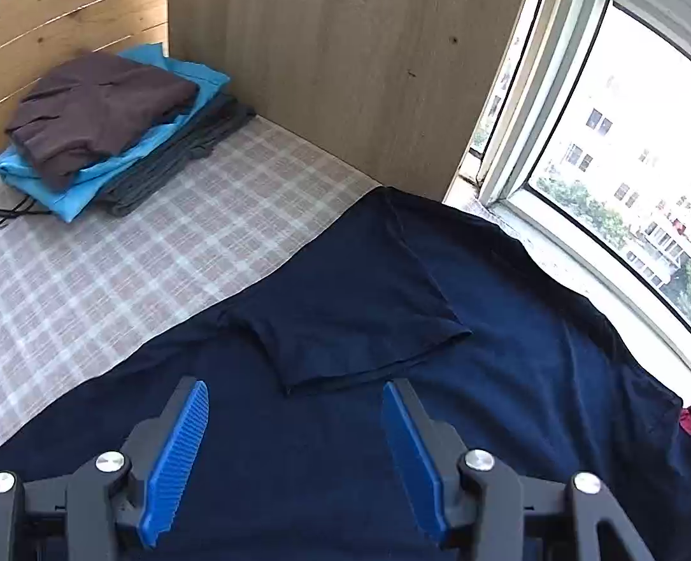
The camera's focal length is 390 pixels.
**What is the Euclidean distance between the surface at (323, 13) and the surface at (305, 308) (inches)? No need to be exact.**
13 inches

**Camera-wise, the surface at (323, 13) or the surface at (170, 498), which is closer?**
the surface at (170, 498)

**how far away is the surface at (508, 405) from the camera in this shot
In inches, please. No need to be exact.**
13 inches

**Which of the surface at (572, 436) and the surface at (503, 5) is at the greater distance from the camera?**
the surface at (572, 436)

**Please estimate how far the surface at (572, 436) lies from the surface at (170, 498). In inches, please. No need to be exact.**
15 inches

